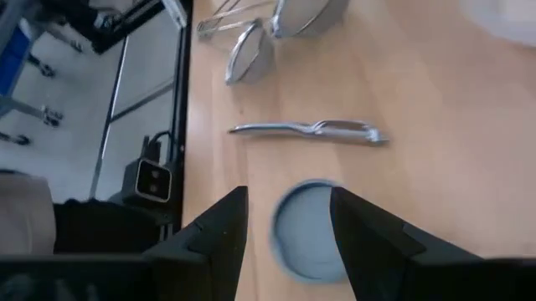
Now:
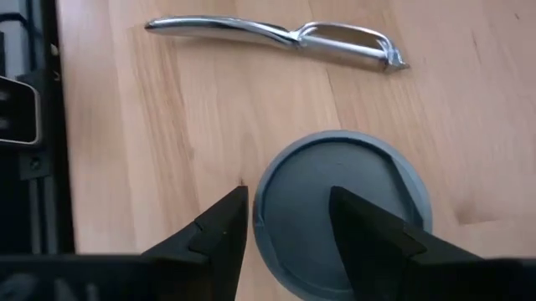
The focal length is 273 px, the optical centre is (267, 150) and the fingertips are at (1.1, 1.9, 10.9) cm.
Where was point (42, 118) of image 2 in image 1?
[172, 187]
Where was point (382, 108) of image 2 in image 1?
[373, 169]
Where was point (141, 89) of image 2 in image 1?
[224, 168]
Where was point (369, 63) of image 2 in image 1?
[362, 141]
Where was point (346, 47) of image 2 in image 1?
[344, 132]
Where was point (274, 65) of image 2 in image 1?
[303, 148]
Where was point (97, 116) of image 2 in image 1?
[200, 186]
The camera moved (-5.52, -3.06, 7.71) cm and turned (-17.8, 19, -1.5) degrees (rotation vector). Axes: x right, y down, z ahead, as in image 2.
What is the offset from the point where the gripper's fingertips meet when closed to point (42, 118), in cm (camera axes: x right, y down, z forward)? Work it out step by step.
Same point in image 1: (172, 187)
Lens distortion: small
Without the rotation = (172, 187) rotated by (17.8, -19, 1.5) degrees = (50, 95)
Shift in y = 95 - 118 = -23 px
Pixels from centre = 95 - 150 = -55 px
Depth = (focal length × move down - pixels from centre × move ahead) / shift = (273 × (-3.06) - (-55) × 7.71) / (-23) = (-835.38 - (-424.05)) / (-23) = -411.33 / (-23) = 17.9 cm
Right of the camera ≈ -15.0 cm
Down from the camera ≈ -2.2 cm
Offset = (right, down, depth) - fingertips = (-15.0, -2.2, 17.9) - (1.1, 1.9, 10.9) = (-16.1, -4.1, 7.0) cm
Between the fingers? no
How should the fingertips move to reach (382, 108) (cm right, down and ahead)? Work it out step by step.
Same point in image 1: (373, 169)
Lens distortion: small
Without the rotation = (373, 169) rotated by (17.8, -19, 1.5) degrees = (279, 85)
Shift in x = 279 - 382 = -103 px
Pixels from centre = 279 - 267 = 12 px
Depth = (focal length × move right - pixels from centre × move ahead) / shift = (273 × (-5.52) - 12 × 7.71) / (-103) = (-1506.96 - 92.52) / (-103) = -1599.48 / (-103) = 15.5 cm
Right of the camera = (x - centre x) × depth / focal length = (382 - 267) × 15.5 / 273 = 6.5 cm
Down from the camera = (y - centre y) × depth / focal length = (108 - 150) × 15.5 / 273 = -2.4 cm
Offset = (right, down, depth) - fingertips = (6.5, -2.4, 15.5) - (1.1, 1.9, 10.9) = (5.4, -4.3, 4.6) cm
Between the fingers? no
